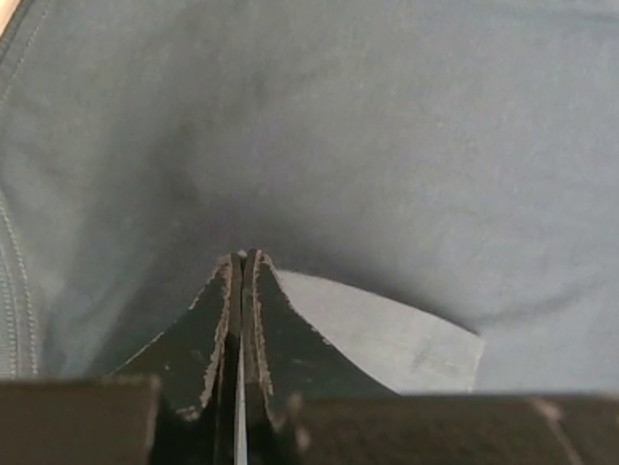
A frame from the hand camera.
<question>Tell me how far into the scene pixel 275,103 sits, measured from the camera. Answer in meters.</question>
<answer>0.263m</answer>
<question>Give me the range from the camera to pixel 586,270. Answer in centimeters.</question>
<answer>33.4cm</answer>
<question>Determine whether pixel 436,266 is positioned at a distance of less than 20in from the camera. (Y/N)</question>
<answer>Y</answer>
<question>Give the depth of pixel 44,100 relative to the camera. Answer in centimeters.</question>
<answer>22.9cm</answer>
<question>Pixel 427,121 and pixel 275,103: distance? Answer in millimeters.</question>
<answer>73mm</answer>
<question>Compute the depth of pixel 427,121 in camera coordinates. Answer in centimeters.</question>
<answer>29.0cm</answer>
